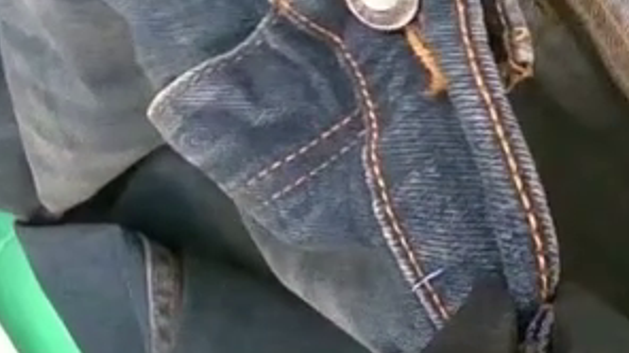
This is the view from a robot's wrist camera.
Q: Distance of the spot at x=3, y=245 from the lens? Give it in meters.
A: 0.384m
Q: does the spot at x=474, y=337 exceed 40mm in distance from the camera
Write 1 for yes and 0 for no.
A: 1
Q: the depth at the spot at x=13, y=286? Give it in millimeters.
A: 381mm
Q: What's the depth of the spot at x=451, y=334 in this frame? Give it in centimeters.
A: 8.2cm
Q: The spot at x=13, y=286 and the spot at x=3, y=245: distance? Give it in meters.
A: 0.021m
